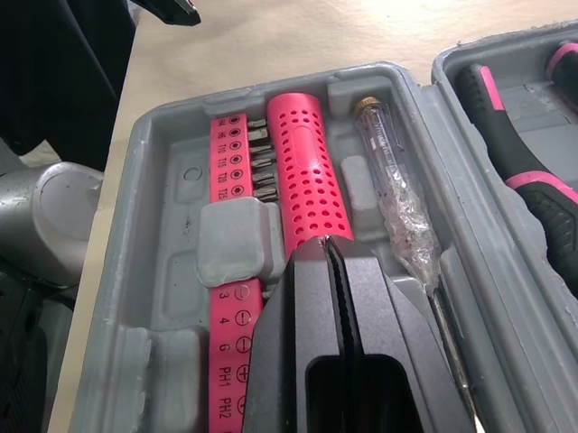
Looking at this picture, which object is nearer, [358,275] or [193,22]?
[358,275]

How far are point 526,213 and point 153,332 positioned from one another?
12.4cm

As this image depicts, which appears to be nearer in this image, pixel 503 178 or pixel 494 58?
pixel 503 178

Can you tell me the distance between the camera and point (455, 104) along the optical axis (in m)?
0.138

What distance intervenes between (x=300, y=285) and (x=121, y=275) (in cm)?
7.6

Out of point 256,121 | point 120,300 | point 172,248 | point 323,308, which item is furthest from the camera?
point 256,121

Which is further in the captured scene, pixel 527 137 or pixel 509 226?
pixel 527 137

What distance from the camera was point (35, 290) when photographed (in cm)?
24.6

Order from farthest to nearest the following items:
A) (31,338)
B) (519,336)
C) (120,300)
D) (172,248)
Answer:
1. (31,338)
2. (172,248)
3. (120,300)
4. (519,336)

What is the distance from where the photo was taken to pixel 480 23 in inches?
7.45

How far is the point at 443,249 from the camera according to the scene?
0.112 m

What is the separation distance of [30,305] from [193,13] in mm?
220

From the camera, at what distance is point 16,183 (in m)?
0.251

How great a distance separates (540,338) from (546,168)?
6.9 cm

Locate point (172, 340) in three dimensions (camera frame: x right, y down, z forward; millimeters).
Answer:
(-36, 38, 108)

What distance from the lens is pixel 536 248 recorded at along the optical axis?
10.2cm

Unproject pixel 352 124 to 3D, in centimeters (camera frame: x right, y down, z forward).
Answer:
(2.6, -3.9, 15.1)

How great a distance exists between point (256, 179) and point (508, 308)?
0.093m

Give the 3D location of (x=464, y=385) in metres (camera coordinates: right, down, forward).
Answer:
(0.046, 0.045, 0.092)

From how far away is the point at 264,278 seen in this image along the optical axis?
0.113 m

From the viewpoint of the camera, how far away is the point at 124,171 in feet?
0.460

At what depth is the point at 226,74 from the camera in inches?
7.76

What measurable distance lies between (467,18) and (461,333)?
0.586 feet
